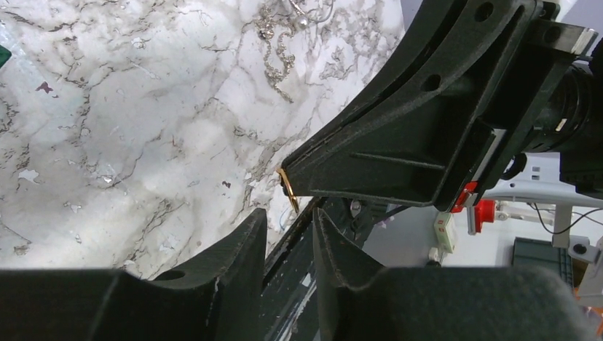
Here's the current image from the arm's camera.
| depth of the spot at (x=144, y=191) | 213 millimeters. |
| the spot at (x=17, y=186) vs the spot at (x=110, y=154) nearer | The spot at (x=17, y=186). |
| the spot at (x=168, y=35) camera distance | 222 millimeters. |
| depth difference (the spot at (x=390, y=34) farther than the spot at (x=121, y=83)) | 356 millimeters. |
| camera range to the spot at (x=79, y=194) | 182 millimeters. |
